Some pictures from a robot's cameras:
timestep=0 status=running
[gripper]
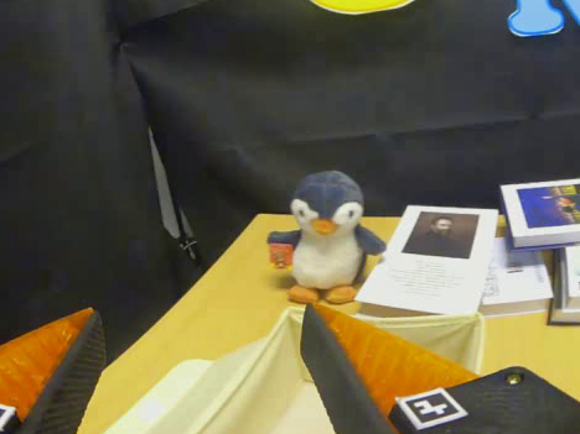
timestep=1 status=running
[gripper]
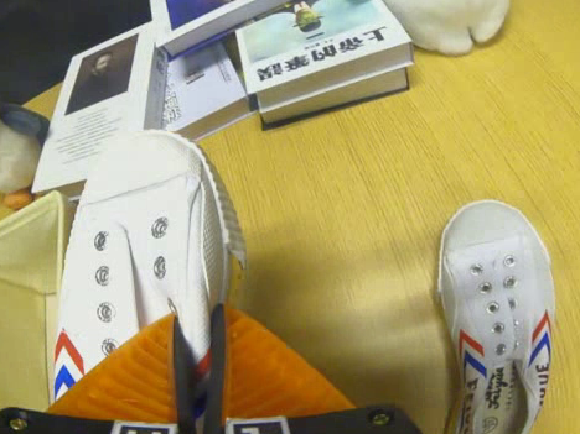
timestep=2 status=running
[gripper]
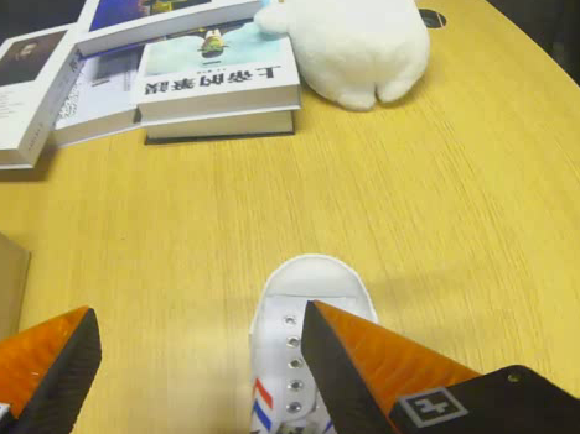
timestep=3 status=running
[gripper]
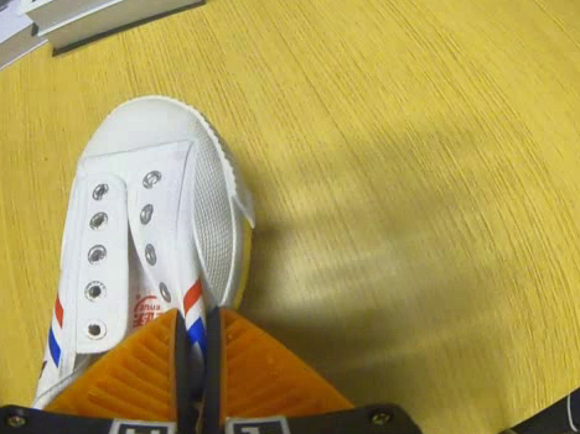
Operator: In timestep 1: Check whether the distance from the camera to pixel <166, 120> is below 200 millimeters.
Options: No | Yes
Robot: No
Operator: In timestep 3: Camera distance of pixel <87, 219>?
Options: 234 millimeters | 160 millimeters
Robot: 160 millimeters
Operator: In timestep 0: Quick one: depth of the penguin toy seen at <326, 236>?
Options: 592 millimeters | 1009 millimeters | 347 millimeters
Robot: 592 millimeters
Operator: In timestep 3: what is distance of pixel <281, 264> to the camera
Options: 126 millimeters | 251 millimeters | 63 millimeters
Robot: 251 millimeters
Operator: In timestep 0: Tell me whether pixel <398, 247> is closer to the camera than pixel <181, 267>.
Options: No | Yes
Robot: Yes
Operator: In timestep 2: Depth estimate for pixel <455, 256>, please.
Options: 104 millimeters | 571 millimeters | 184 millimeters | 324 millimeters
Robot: 324 millimeters
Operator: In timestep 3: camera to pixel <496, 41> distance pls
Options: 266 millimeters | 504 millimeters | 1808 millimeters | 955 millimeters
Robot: 266 millimeters
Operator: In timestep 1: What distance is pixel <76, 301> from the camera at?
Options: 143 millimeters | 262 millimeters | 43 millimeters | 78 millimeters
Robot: 143 millimeters
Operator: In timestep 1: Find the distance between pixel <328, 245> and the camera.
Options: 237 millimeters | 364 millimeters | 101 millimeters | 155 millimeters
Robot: 364 millimeters
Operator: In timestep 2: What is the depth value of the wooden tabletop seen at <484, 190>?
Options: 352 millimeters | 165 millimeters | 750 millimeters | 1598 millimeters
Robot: 352 millimeters
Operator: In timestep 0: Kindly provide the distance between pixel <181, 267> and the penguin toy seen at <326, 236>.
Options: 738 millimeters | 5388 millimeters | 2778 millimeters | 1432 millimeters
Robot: 738 millimeters
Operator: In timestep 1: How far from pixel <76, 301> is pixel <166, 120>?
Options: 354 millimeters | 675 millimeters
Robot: 354 millimeters
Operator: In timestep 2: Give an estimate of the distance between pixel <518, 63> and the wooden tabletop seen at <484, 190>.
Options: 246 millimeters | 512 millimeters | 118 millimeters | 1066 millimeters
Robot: 246 millimeters
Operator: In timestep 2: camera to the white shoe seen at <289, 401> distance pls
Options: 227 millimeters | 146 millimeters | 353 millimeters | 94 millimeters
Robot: 227 millimeters
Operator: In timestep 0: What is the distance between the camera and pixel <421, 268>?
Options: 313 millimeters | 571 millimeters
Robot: 571 millimeters
